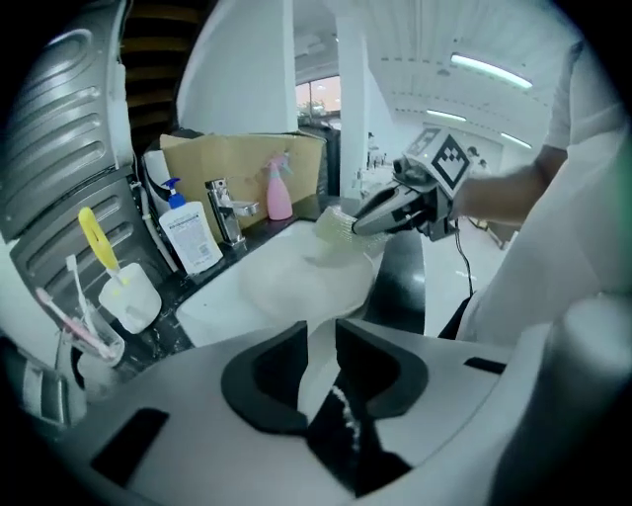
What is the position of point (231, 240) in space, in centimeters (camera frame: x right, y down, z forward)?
(-22.9, -2.5, 36.6)

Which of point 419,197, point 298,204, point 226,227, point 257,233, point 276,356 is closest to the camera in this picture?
point 276,356

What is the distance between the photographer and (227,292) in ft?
1.00

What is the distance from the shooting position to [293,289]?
0.34m

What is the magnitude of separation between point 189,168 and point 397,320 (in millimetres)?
601

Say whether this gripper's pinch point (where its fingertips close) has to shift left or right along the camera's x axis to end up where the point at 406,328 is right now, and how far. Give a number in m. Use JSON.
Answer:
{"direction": "right", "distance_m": 0.119}

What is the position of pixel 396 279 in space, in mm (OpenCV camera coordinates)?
(149, 55, 260)

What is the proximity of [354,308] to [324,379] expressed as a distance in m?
0.12

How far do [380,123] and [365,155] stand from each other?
528.3 centimetres

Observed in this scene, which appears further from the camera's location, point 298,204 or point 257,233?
point 298,204

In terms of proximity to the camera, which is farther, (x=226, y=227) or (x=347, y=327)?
(x=226, y=227)

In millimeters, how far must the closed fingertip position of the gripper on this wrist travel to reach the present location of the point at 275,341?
50

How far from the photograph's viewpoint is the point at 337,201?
0.67 meters

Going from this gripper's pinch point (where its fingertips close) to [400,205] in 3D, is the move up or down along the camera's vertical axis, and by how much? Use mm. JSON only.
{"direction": "up", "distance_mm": 113}

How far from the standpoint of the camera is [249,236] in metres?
0.42

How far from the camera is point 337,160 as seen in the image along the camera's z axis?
5.155 ft

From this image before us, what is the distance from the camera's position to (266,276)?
350mm

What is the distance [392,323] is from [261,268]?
1.000 ft

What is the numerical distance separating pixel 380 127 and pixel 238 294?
6950 mm

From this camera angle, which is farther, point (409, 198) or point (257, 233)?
point (257, 233)

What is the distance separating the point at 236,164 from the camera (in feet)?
1.15

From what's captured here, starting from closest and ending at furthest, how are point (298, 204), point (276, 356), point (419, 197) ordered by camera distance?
point (276, 356) → point (419, 197) → point (298, 204)

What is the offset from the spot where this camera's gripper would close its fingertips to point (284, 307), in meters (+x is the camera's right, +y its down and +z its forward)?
(-0.077, 0.069, 0.190)

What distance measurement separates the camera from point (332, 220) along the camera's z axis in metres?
0.23

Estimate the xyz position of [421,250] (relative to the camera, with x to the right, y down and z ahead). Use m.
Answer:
(0.255, 0.002, 0.326)

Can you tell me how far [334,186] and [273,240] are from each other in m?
1.48

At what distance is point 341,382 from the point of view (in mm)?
137
